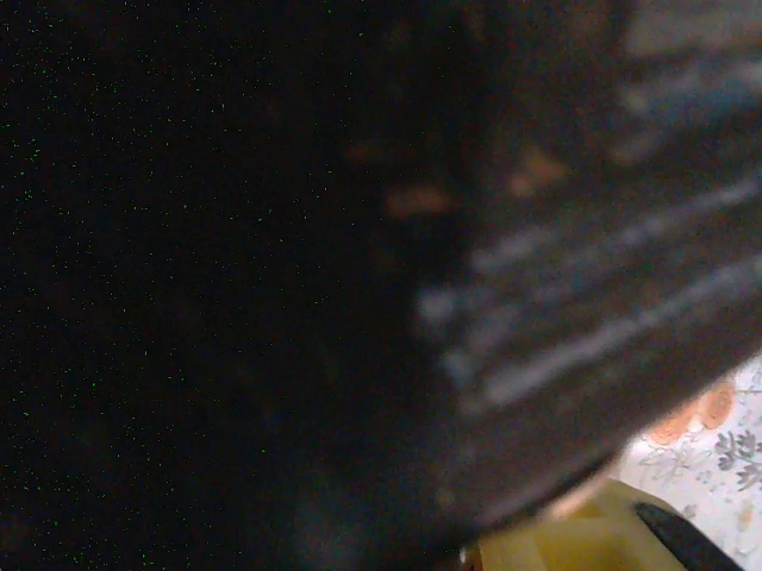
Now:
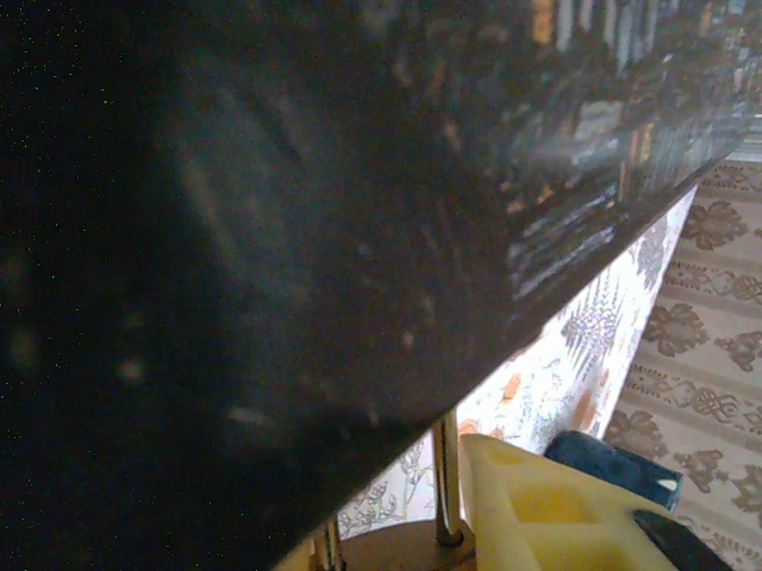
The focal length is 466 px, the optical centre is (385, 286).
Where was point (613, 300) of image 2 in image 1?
out of view
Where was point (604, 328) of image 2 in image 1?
out of view
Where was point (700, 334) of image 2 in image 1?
out of view
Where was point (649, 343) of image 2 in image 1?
out of view
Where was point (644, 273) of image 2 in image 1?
out of view
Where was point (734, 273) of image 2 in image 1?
out of view
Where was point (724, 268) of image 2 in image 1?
out of view
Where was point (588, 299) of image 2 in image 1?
out of view
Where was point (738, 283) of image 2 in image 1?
out of view
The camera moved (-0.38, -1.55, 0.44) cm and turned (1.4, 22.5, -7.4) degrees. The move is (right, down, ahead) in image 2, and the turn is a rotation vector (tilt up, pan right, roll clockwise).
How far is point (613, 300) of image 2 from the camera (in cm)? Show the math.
Same point in image 1: out of view, so can't triangulate
Estimated depth ≈ 39.4 cm
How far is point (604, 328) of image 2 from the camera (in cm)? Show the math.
Same point in image 1: out of view, so can't triangulate
Estimated depth ≈ 39.5 cm
